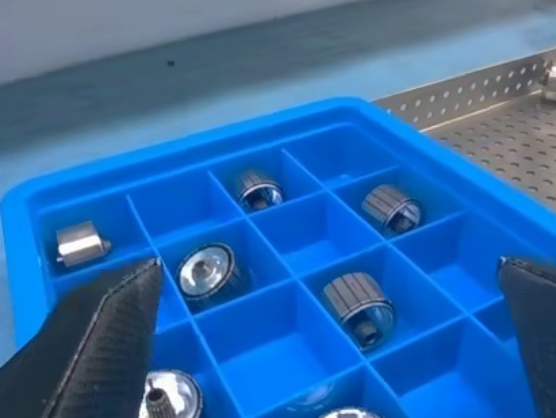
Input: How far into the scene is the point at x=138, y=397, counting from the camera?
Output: Approximately 8.7 cm.
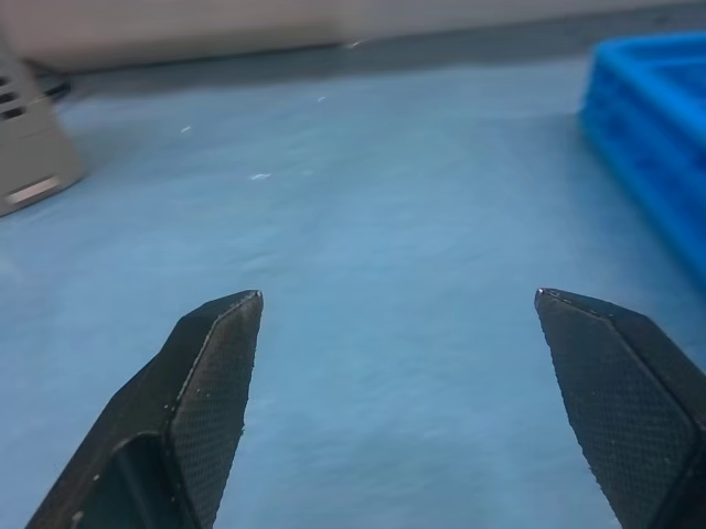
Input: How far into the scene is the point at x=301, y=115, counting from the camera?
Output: Approximately 41.4 cm.
